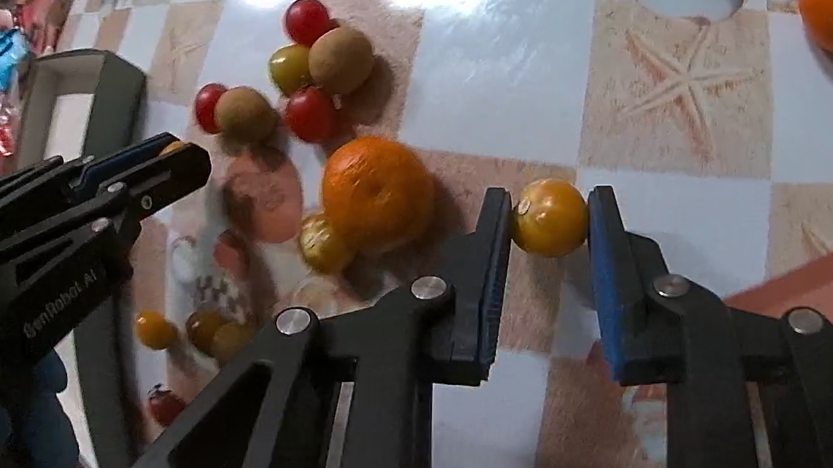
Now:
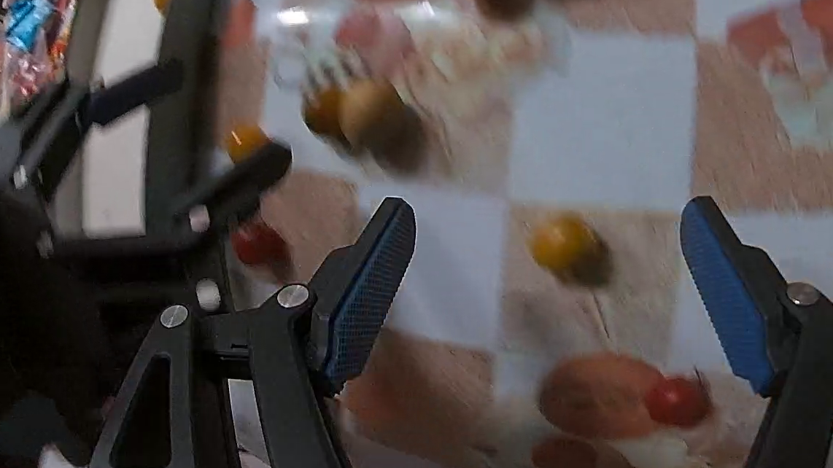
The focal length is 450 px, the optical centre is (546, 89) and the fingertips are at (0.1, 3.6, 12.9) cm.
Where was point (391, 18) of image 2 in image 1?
[257, 256]
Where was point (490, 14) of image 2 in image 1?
[339, 283]
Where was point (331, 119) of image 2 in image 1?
[207, 342]
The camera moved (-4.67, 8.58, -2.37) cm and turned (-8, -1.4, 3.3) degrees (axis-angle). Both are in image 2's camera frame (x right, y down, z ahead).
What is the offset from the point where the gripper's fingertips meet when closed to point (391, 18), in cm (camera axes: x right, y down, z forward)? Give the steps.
Match in image 1: (257, 256)
Lens distortion: too large to triangulate
Depth ≈ 18.7 cm
Right of the camera ≈ -6.8 cm
Down from the camera ≈ -3.1 cm
Offset = (right, down, depth) − fingertips = (-6.8, -3.1, 18.7) − (0.1, 3.6, 12.9) = (-6.9, -6.7, 5.8) cm
Between the fingers? no
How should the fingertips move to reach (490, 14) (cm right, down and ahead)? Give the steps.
Match in image 1: (339, 283)
Lens distortion: too large to triangulate
Depth ≈ 17.8 cm
Right of the camera = (x − centre x) × depth ÷ focal length = (490 − 546) × 17.8 ÷ 450 = -2.2 cm
Down from the camera = (y − centre y) × depth ÷ focal length = (14 − 89) × 17.8 ÷ 450 = -3.0 cm
Offset = (right, down, depth) − fingertips = (-2.2, -3.0, 17.8) − (0.1, 3.6, 12.9) = (-2.3, -6.6, 4.9) cm
Between the fingers? no
